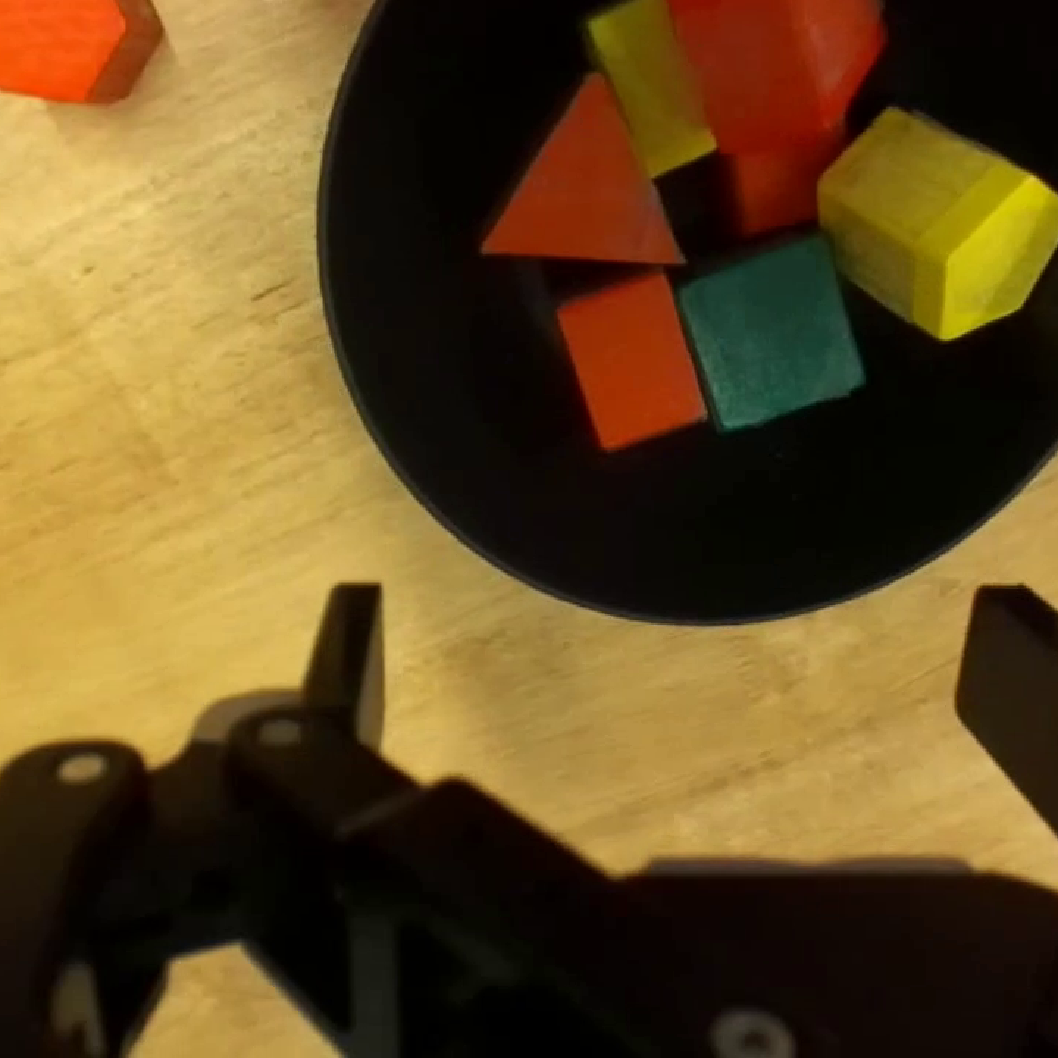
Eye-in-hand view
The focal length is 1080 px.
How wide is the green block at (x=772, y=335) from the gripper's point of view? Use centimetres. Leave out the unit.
3.7
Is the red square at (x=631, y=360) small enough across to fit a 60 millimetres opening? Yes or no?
Yes
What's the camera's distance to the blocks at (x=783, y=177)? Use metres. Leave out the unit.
0.259
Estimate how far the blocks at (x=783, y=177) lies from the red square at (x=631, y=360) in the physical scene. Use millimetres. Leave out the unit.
58
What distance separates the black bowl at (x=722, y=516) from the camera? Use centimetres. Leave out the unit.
28.1
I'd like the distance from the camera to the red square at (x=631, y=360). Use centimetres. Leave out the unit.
25.5
